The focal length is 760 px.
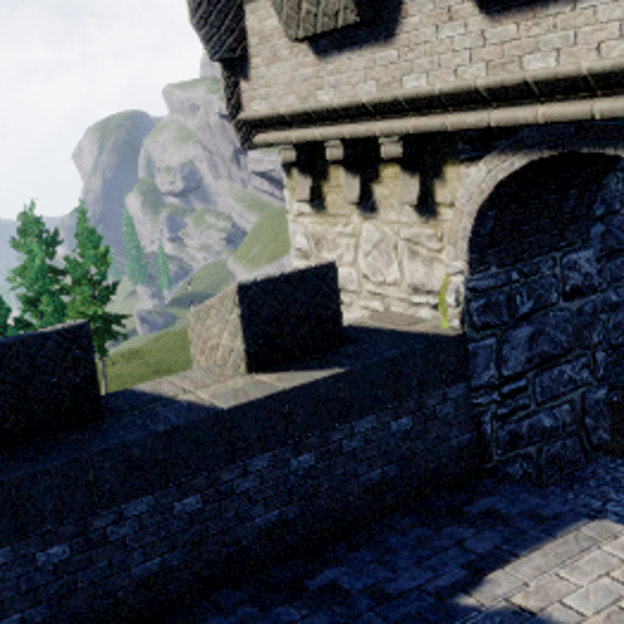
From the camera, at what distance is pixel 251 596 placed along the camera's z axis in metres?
7.56

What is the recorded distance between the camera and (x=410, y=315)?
10.0 metres

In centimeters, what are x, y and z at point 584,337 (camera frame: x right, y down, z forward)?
(320, 21, 1048)

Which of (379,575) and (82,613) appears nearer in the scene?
(82,613)

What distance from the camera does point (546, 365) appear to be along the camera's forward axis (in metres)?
10.1

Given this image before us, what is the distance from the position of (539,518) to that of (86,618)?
183 inches

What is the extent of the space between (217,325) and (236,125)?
12.6 ft

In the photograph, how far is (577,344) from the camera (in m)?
10.4

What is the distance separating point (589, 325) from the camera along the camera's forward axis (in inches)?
414

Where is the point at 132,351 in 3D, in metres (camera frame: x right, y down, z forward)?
(-14.95, 3.11, 61.79)

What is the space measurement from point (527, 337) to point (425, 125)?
9.55 ft

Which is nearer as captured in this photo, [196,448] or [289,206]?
[196,448]

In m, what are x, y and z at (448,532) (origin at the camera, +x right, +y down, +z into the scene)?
(1.24, 2.13, 8.53)

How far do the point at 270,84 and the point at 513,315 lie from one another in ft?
13.9

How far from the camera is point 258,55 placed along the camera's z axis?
408 inches

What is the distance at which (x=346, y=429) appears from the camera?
837cm

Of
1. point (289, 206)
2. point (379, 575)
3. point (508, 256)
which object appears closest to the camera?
point (379, 575)

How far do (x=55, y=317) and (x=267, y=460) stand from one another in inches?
1329

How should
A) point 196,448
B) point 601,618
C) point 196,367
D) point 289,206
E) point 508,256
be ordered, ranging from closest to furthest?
1. point 601,618
2. point 196,448
3. point 196,367
4. point 508,256
5. point 289,206

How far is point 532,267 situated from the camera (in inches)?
384

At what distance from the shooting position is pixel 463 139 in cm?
870

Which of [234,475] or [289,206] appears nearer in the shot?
[234,475]

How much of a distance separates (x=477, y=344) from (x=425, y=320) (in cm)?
72
